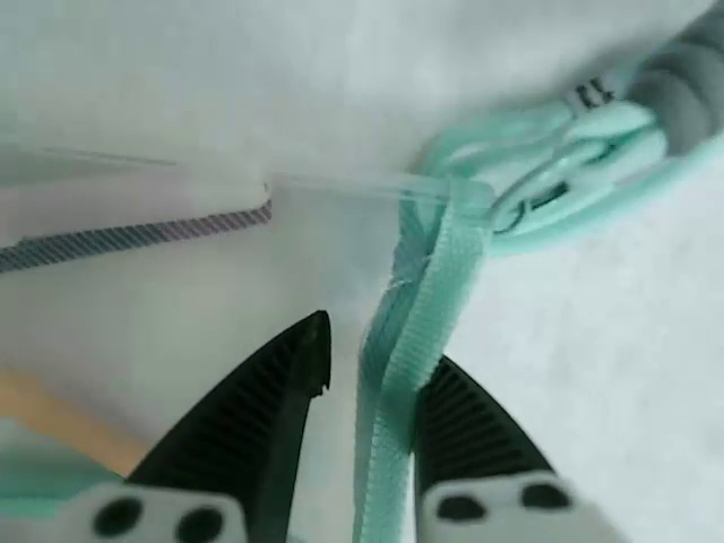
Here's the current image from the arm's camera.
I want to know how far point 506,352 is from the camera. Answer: I'd estimate 5.8 inches.
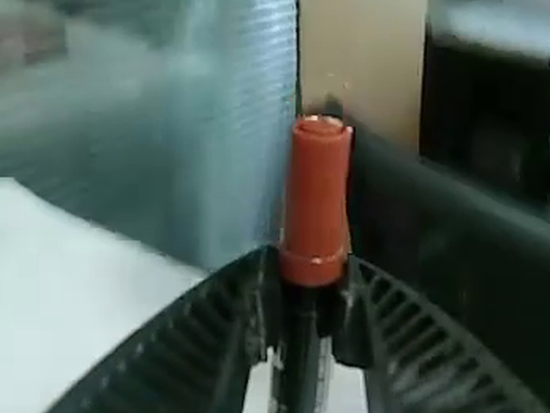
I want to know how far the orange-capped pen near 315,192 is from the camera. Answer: I'd estimate 5.0 inches.
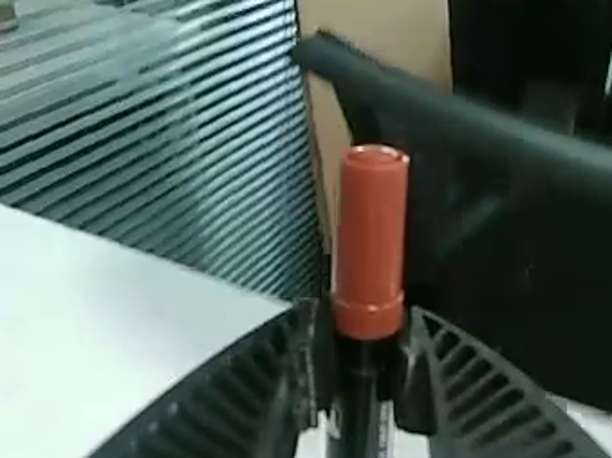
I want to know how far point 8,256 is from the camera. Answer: I'd estimate 29.3 inches.
